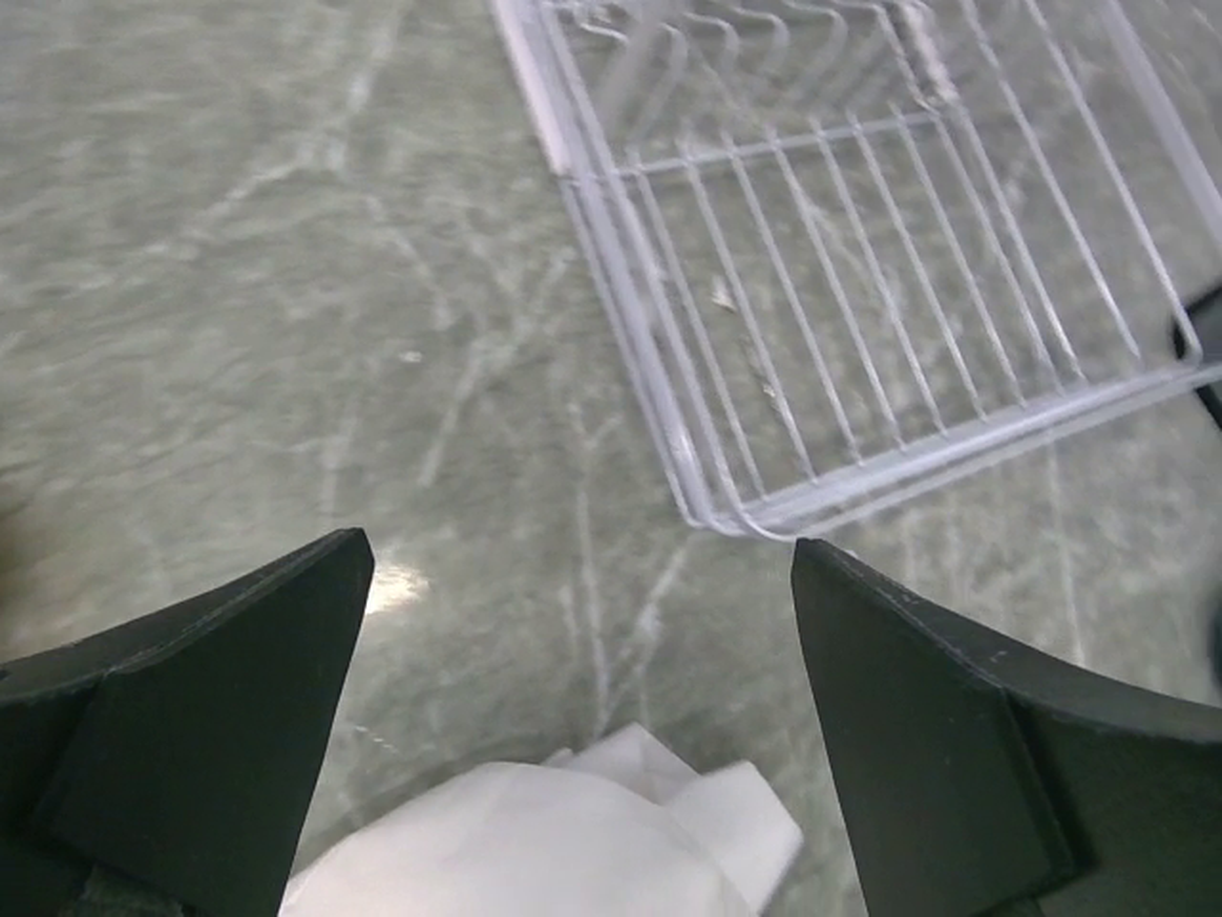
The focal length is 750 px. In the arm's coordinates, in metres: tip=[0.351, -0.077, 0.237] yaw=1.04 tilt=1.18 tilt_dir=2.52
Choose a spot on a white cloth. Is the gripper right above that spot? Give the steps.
White cloth: at (613, 830)
Where the gripper would land: (499, 628)
Gap right in the picture ≈ 0.047 m
Gap up in the picture ≈ -0.082 m
Picture right, in the arm's axes = (cos(yaw), sin(yaw)) = (cos(1.04), sin(1.04)) = (0.506, 0.862)
Picture up, in the arm's axes = (-sin(yaw), cos(yaw)) = (-0.862, 0.506)
Move = gap right · picture right + gap up · picture up = 0.047 · (0.506, 0.862) + (-0.082) · (-0.862, 0.506) = (0.094, -0.001) m
Goal = tip + move = (0.351, -0.077) + (0.094, -0.001) = (0.445, -0.078) m
Distance to move = √(0.094² + (-0.001)²) = 0.094 m
Lined up (within 0.02 m)? 0.094 ≥ 0.02, so no
